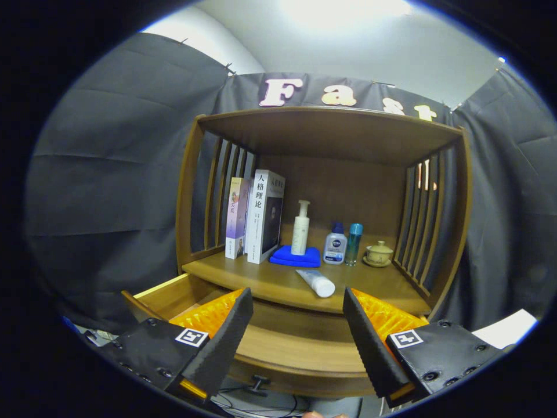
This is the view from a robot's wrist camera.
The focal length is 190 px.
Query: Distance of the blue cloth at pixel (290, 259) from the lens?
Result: Looking through the camera, the blue cloth at pixel (290, 259) is about 48.9cm away.
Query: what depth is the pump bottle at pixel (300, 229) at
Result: The distance from the camera to the pump bottle at pixel (300, 229) is 54.4cm.
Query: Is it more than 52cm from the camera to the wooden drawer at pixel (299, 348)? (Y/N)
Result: N.
